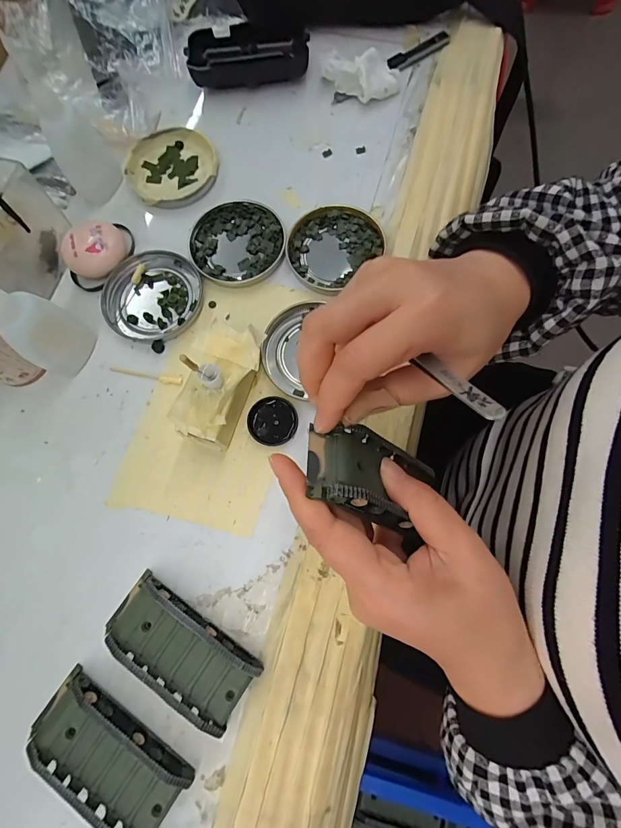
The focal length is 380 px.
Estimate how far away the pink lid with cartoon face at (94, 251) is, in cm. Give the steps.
Edge pixels: (60, 251), (129, 251)
Real span ≈ 5.6 cm
Span in the image = 129 - 60 = 69 px
Depth = focal length × real span / span in the image = 380 × 5.6 / 69 = 30.8 cm
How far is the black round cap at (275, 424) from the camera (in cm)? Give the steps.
Edge pixels: (246, 422), (298, 421)
Real span ≈ 3.8 cm
Span in the image = √((298 - 246)² + (422 - 421)²) = 52 px
Depth = focal length × real span / span in the image = 380 × 3.8 / 52 = 27.8 cm
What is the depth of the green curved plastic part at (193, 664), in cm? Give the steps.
Edge pixels: (120, 604), (238, 701)
Real span ≈ 9.5 cm
Span in the image = √((238 - 120)² + (701 - 604)²) = 153 px
Depth = focal length × real span / span in the image = 380 × 9.5 / 153 = 23.6 cm
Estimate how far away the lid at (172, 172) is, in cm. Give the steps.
Edge pixels: (125, 166), (219, 166)
Real span ≈ 8.3 cm
Span in the image = 219 - 125 = 94 px
Depth = focal length × real span / span in the image = 380 × 8.3 / 94 = 33.6 cm
